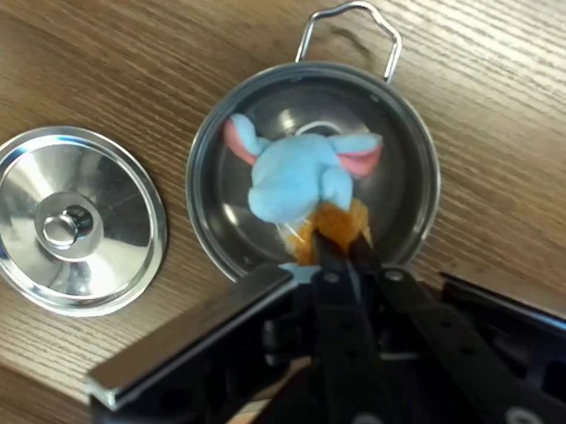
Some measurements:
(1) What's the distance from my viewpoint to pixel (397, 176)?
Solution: 0.20 metres
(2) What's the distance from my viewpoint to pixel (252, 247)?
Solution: 0.21 metres
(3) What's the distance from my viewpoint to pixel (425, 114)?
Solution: 0.20 metres
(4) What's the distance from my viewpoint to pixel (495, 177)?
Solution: 0.20 metres
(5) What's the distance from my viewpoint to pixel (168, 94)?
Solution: 0.20 metres
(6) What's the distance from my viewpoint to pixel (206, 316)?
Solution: 0.10 metres
